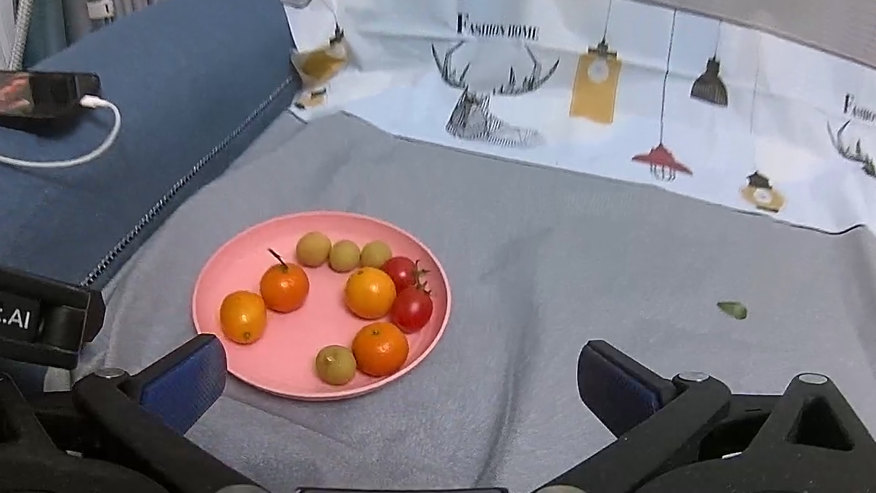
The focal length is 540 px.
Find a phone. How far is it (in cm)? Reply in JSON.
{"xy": [14, 99], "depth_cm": 35.2}
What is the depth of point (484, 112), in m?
0.686
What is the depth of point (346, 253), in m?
0.458
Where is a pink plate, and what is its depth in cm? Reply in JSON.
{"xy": [276, 364], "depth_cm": 37.3}
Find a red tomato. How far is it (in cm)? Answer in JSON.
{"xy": [409, 316], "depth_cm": 39.9}
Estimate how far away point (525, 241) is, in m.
0.507
